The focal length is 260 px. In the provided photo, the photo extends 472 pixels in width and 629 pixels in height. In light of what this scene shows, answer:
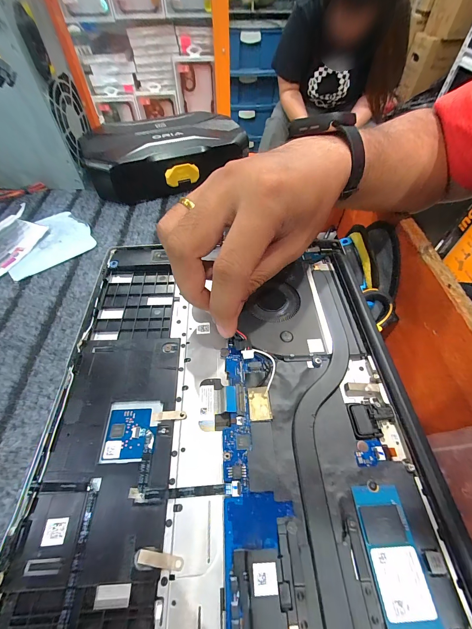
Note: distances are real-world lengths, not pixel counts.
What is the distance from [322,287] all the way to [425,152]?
0.173 m

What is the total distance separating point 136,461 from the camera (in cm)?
14.2

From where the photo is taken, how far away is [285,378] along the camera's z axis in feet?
0.546

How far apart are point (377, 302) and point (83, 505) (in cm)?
31.0

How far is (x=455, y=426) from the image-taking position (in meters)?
0.227

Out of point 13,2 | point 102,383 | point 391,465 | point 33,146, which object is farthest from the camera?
point 33,146

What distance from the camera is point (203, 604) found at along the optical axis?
110 mm

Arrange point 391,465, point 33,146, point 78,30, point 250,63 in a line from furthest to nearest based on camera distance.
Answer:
1. point 250,63
2. point 78,30
3. point 33,146
4. point 391,465

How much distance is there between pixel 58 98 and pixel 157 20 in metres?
0.525

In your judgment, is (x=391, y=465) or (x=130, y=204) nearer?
(x=391, y=465)

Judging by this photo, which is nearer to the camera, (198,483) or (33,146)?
(198,483)

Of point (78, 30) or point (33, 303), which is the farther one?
point (78, 30)

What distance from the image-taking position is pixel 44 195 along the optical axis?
1.001 feet

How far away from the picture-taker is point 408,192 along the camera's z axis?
26.5cm

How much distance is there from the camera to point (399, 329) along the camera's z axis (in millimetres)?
301

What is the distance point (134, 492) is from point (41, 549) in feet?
0.139

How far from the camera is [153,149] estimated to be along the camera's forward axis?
277 millimetres

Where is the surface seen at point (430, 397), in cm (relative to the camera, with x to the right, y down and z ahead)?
(18.9, 8.0, 25.6)

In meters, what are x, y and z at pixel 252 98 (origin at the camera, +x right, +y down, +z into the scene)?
(0.103, -1.355, 1.659)

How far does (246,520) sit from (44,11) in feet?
1.478

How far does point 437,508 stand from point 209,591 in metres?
0.111

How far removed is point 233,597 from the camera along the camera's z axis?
109mm

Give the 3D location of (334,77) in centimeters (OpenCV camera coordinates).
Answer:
(41.1, -98.9, 110.4)
